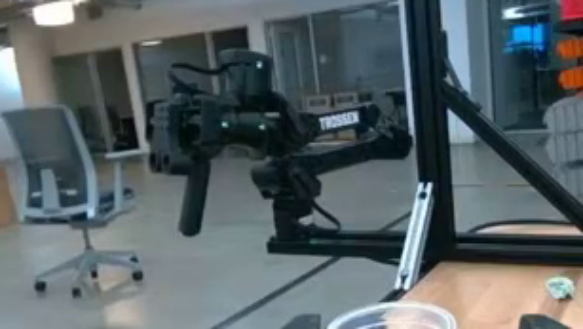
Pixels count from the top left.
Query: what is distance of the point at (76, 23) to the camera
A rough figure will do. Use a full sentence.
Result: Measured from the camera, the point at (76, 23) is 580 cm away.
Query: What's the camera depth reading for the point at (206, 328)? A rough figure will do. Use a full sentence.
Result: From where the picture was taken, the point at (206, 328) is about 295 cm away.
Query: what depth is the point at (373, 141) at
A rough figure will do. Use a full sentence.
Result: In this image, the depth of the point at (373, 141) is roughly 78 cm.
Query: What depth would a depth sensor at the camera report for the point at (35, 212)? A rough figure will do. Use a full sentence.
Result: The distance from the camera to the point at (35, 212) is 316 cm.
